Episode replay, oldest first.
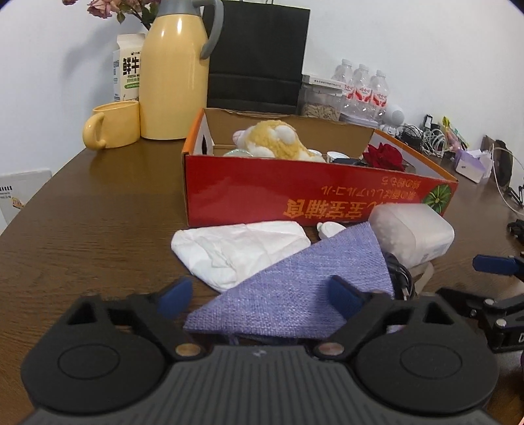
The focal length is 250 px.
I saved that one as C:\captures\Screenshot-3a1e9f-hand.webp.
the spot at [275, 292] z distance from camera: 143mm
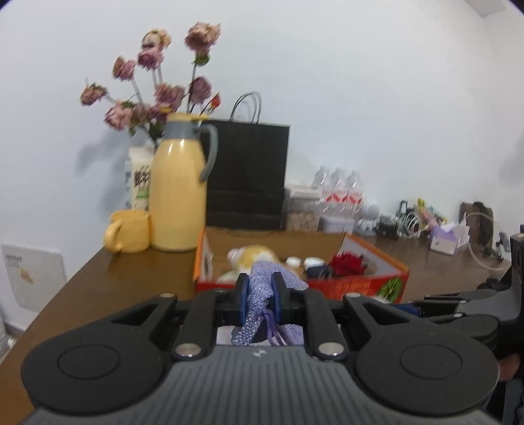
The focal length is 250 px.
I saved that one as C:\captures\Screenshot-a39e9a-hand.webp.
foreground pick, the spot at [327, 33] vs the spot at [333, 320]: The spot at [333, 320]
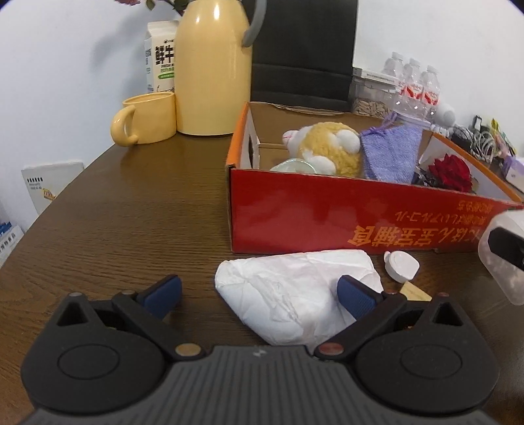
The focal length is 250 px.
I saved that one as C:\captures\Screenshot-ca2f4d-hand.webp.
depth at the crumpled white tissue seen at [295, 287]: 139mm
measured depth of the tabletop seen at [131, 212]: 220mm
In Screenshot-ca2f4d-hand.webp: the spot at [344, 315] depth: 131mm
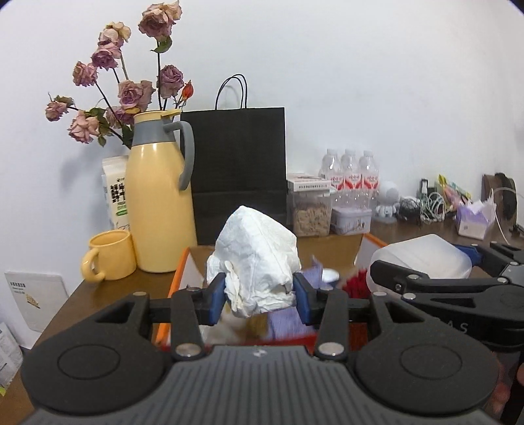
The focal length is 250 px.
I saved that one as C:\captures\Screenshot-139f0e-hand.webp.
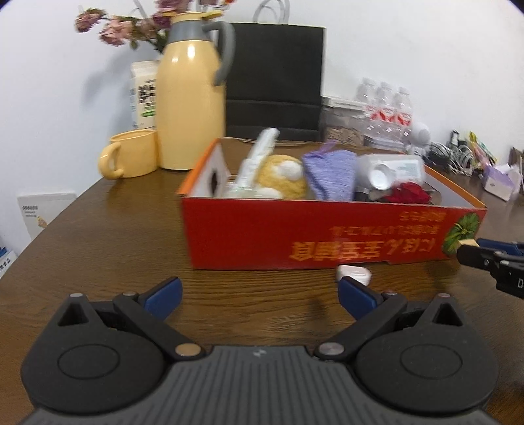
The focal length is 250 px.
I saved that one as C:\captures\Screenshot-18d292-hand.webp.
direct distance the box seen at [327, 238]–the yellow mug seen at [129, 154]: 374mm
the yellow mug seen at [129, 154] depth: 386mm
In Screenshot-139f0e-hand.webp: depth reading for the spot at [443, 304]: 91mm
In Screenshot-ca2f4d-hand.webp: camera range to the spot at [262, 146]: 353mm
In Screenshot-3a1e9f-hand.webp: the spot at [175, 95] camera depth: 377mm
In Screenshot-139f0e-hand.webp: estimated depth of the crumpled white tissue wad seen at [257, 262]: 134mm
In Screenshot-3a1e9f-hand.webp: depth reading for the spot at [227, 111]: 363mm
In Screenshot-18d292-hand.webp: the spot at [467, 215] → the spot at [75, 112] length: 972mm
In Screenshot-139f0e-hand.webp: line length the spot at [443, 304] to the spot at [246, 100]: 661mm
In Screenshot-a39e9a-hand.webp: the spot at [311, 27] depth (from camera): 681mm
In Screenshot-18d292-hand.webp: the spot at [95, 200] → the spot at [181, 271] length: 243mm
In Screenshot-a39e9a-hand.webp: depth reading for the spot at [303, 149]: 793mm
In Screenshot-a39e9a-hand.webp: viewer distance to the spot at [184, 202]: 517mm
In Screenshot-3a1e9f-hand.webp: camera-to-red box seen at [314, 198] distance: 215mm
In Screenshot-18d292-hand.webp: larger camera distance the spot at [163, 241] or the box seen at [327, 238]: The spot at [163, 241]
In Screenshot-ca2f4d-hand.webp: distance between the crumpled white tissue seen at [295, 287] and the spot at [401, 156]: 138mm
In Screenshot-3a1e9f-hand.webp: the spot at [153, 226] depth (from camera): 215mm
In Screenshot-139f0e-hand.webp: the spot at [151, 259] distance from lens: 438mm
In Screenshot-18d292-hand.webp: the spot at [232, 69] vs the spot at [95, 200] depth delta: 155mm
